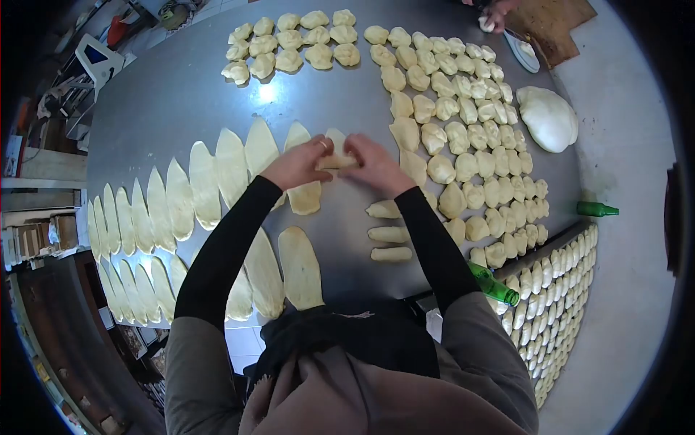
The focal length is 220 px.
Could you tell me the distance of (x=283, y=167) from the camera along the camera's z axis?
345 millimetres

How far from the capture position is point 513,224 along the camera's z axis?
1.475 ft

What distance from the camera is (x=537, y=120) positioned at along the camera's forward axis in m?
0.394

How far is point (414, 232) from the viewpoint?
35.7 cm

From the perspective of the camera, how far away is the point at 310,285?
44.5cm

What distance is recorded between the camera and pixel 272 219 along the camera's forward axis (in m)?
0.436

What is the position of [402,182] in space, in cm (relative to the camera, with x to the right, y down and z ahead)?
(10.4, -6.1, 36.4)

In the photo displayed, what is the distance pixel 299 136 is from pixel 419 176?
256mm

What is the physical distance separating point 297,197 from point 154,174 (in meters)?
0.374

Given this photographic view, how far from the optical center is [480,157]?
44.1 cm

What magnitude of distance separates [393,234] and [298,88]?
0.372 meters

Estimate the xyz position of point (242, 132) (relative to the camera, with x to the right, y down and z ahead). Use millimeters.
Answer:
(-210, -184, 415)

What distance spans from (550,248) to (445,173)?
0.523m

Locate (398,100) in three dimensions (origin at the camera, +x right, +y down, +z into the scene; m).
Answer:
(0.122, -0.254, 0.418)

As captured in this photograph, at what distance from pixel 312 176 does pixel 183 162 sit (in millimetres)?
314

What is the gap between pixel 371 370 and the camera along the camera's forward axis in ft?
0.500

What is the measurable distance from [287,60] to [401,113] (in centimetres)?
27.2

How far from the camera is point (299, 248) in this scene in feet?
1.443
